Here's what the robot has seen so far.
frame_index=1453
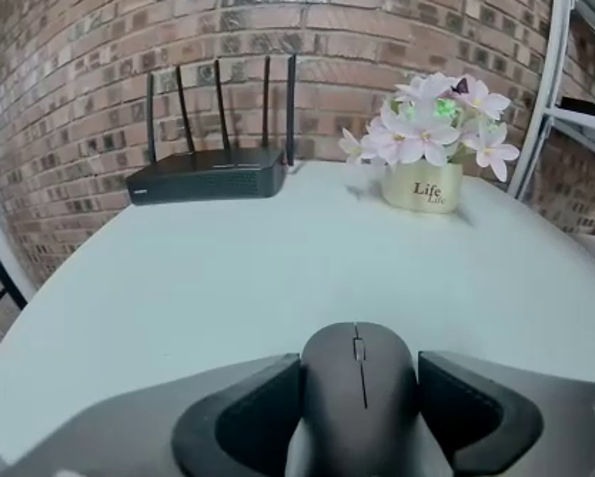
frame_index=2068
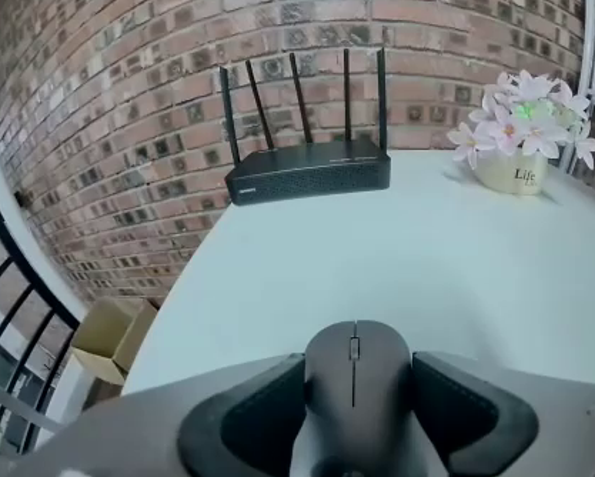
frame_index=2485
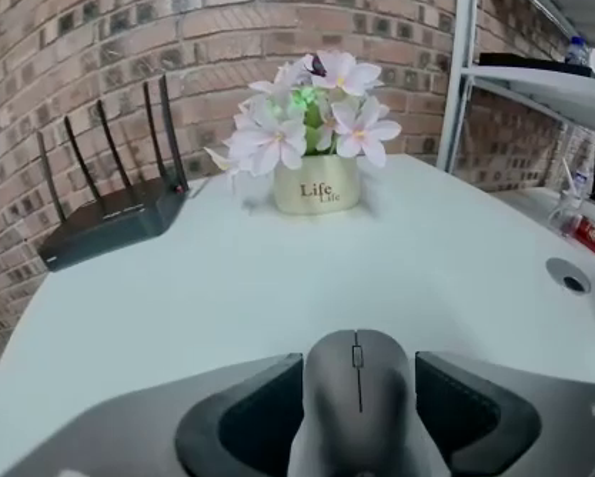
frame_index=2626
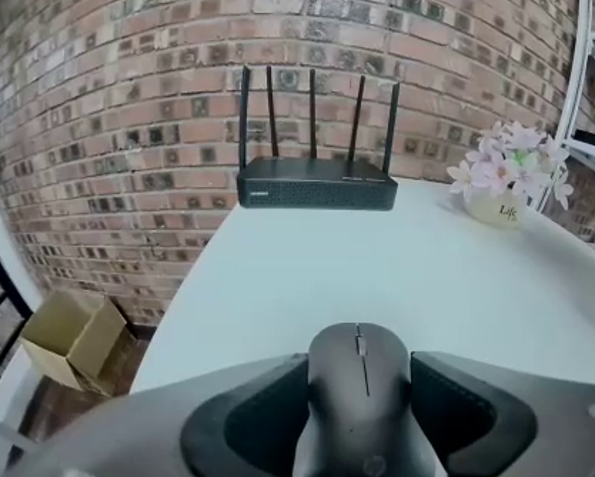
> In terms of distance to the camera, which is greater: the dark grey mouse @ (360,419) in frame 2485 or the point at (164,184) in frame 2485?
The more distant is the point at (164,184) in frame 2485.
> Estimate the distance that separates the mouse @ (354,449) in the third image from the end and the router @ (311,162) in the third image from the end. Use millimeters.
319 mm or so.
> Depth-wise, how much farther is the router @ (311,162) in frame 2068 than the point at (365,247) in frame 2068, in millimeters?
Around 109 mm deeper.
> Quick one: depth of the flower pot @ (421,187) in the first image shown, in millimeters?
It's about 258 mm away.
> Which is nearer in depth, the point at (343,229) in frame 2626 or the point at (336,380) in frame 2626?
The point at (336,380) in frame 2626, I think.
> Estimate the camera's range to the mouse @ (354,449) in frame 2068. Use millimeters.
It's roughly 74 mm from the lens.
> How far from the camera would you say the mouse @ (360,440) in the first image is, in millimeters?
Somewhere near 59 mm.
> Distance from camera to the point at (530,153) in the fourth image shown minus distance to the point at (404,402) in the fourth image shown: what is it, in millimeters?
127 mm, approximately.
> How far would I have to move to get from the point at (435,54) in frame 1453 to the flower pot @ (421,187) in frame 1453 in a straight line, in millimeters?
Around 401 mm.
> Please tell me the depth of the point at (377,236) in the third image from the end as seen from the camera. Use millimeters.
I'd estimate 215 mm.
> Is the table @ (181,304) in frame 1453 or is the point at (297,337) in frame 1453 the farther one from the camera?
The more distant is the table @ (181,304) in frame 1453.
